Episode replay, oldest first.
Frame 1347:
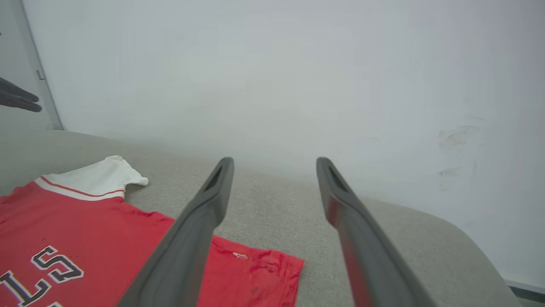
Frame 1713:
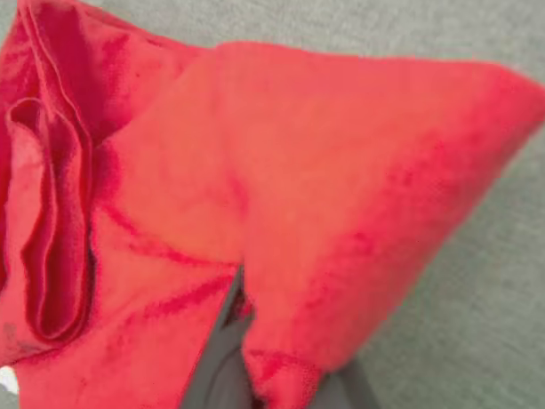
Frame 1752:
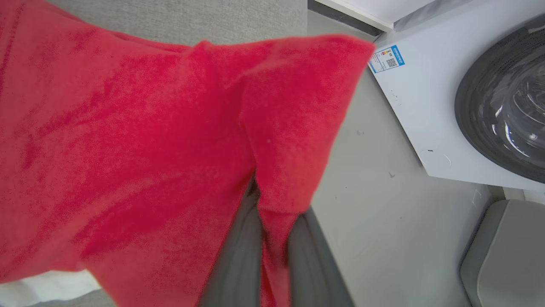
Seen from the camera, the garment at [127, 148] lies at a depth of 123mm.
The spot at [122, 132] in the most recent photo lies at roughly 123mm from the camera.
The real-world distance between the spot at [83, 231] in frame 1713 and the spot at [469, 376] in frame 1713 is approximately 139mm.
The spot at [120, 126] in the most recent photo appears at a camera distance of 123mm.
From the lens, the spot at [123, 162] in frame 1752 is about 123mm away.
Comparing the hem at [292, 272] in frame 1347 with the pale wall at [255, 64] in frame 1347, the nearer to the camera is the hem.
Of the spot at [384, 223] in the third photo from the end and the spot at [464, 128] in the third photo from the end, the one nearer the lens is the spot at [384, 223] in the third photo from the end.
